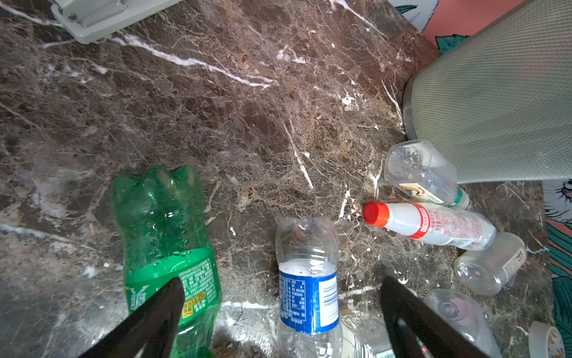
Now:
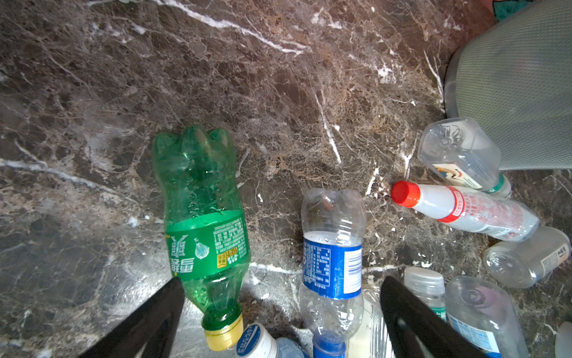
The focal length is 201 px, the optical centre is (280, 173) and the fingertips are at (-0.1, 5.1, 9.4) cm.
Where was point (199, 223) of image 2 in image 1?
[161, 271]
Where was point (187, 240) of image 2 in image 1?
[147, 291]
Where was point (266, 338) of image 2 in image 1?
out of view
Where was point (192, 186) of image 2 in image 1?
[153, 231]
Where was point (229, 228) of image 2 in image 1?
[196, 272]
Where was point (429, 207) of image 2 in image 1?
[399, 225]
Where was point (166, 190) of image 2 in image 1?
[126, 237]
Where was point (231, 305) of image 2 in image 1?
[202, 355]
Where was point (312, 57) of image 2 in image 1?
[279, 89]
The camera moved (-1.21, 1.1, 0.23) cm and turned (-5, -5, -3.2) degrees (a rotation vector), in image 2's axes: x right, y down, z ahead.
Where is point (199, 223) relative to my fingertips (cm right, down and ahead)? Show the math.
Same point in image 1: (161, 271)
Lens distortion: small, but non-square pixels can throw off triangulation
Estimated depth ≈ 13.9 cm
Right of the camera ≈ -5.6 cm
Down from the camera ≈ 3.3 cm
From the fingertips = (right, down, depth) - fingertips = (-5.6, 3.3, 13.9) - (-0.1, 5.1, 9.4) = (-5.5, -1.8, 4.5) cm
Between the fingers? no
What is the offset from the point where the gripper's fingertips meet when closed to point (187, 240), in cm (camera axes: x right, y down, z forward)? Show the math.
Same point in image 1: (147, 291)
Lens distortion: small, but non-square pixels can throw off triangulation
Estimated depth ≈ 13.8 cm
Right of the camera ≈ -6.4 cm
Down from the camera ≈ 4.4 cm
From the fingertips = (right, down, depth) - fingertips = (-6.4, 4.4, 13.8) - (-0.1, 5.1, 9.4) = (-6.3, -0.7, 4.4) cm
Between the fingers? no
